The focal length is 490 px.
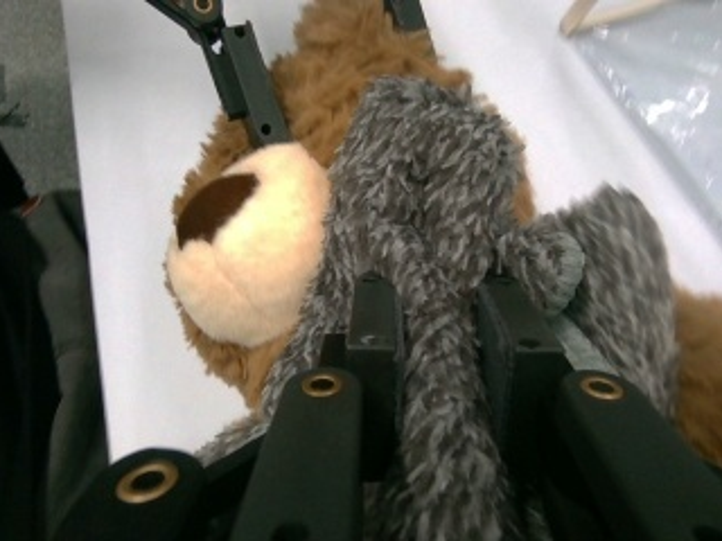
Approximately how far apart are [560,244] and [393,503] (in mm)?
56

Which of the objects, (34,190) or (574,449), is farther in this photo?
(34,190)

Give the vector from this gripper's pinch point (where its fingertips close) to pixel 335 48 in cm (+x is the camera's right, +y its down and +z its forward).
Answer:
(-2.3, -8.5, 6.2)

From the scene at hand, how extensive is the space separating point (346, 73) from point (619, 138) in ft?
0.582

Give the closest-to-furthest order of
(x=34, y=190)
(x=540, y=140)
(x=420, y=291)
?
(x=420, y=291) < (x=540, y=140) < (x=34, y=190)

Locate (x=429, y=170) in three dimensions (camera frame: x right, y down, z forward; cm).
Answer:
(1.5, -2.1, 10.4)

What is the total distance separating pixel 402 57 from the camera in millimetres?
167

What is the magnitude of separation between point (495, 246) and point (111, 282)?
205 mm

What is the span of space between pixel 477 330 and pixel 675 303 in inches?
1.54

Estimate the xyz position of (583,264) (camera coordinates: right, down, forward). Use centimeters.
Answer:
(4.3, -0.1, 9.2)

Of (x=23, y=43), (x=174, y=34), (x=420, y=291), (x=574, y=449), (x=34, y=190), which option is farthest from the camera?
(x=23, y=43)

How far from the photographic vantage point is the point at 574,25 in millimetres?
295

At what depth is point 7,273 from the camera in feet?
1.096

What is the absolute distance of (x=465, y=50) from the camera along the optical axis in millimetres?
302

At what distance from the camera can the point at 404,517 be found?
6.6cm

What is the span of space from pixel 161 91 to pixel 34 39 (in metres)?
1.372

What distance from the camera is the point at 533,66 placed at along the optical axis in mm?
294

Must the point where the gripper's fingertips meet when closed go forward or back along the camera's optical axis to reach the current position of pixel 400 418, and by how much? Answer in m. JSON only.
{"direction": "back", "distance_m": 0.037}

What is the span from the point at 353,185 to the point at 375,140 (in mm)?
13

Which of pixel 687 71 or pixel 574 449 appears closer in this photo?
pixel 574 449

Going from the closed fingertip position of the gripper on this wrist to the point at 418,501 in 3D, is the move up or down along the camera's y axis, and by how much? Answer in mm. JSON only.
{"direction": "down", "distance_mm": 25}

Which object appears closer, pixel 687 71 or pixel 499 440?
pixel 499 440

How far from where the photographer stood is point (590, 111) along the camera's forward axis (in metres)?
0.276

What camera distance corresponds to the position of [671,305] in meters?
0.088

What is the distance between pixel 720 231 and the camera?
237 mm

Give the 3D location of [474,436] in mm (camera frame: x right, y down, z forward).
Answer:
(17, 24, 71)

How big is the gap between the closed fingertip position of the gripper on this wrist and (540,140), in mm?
195
